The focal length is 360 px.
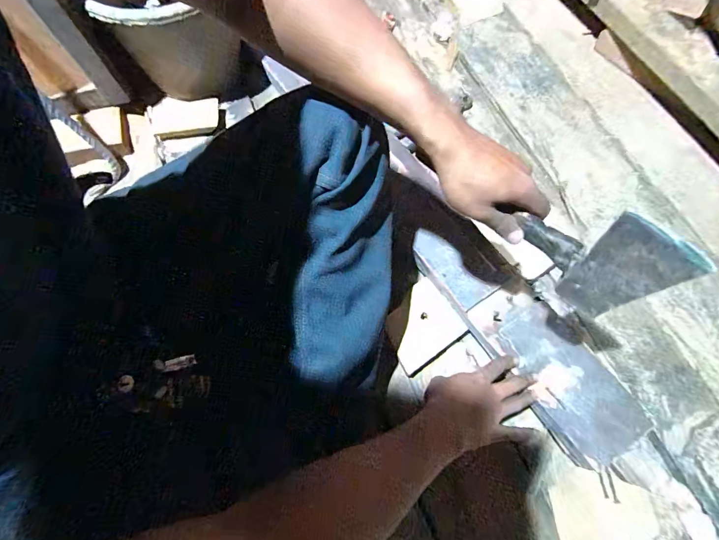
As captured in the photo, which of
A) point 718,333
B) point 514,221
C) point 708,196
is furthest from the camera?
point 708,196

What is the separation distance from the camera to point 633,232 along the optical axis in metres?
0.305

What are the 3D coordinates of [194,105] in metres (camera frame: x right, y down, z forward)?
(-0.345, -0.346, 0.754)

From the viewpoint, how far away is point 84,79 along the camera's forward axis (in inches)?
25.29

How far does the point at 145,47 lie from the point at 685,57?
0.985 metres

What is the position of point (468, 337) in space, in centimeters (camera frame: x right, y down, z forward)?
(18.3, 11.2, 59.5)

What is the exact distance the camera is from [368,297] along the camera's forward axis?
17.21 inches

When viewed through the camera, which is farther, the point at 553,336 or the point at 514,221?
the point at 553,336

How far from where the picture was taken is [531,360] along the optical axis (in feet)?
1.605

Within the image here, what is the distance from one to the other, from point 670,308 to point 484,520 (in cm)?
46.3

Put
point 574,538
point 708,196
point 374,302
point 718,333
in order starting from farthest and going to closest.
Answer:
point 708,196 > point 718,333 > point 574,538 > point 374,302

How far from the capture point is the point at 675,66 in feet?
2.201

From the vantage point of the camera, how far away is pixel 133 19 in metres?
0.574

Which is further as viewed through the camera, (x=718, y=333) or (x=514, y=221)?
(x=718, y=333)

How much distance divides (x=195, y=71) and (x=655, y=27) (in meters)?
0.879

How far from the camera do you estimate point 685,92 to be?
0.668 m

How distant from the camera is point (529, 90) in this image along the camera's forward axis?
0.768 meters

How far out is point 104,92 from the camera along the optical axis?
2.193 ft

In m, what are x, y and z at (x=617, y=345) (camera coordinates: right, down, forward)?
(0.421, 0.123, 0.582)

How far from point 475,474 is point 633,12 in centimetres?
91.3

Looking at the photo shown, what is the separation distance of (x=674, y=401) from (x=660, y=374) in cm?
4.1

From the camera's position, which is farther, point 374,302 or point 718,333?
point 718,333

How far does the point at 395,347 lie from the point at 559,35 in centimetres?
81.4
